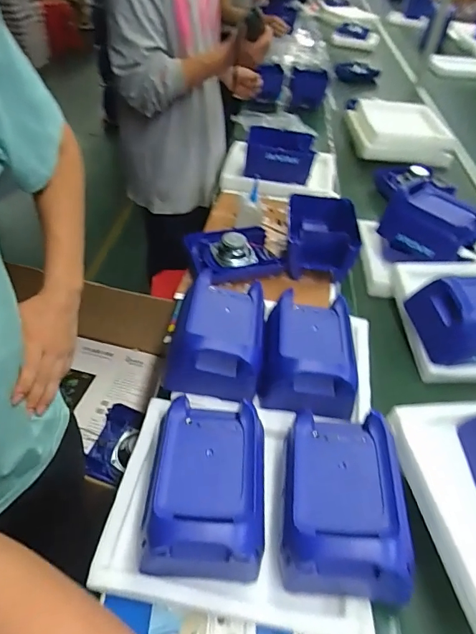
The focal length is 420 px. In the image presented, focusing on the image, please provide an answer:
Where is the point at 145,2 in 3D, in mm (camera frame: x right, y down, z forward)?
(-202, -687, 927)

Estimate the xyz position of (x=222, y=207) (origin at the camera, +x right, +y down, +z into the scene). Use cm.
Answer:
(-4.7, -33.6, 129.8)

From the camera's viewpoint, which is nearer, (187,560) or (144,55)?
(187,560)

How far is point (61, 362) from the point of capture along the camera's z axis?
2.040ft

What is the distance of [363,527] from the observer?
506mm

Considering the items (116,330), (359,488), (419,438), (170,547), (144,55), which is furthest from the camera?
(116,330)

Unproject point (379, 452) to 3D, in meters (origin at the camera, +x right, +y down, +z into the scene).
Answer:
(0.196, 0.187, 0.586)

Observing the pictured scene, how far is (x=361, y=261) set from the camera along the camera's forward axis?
3.281 feet

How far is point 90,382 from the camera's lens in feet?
3.77

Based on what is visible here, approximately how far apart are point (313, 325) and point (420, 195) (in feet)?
1.83

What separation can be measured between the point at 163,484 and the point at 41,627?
26.8cm

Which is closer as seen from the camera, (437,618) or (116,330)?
(437,618)

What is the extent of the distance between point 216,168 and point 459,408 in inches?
35.18

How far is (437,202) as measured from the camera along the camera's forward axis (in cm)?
106.8

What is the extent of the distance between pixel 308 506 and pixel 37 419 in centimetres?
38.8

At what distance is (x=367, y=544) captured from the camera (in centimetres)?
48.2

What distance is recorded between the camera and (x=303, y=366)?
68.8 centimetres

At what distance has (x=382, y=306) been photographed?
1.04m

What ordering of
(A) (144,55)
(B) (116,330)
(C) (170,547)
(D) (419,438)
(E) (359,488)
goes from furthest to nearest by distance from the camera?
1. (B) (116,330)
2. (A) (144,55)
3. (D) (419,438)
4. (E) (359,488)
5. (C) (170,547)

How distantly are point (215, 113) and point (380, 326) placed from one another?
2.275 feet

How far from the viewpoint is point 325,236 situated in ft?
3.35

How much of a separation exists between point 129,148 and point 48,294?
87.5cm

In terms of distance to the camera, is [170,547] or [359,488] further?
[359,488]
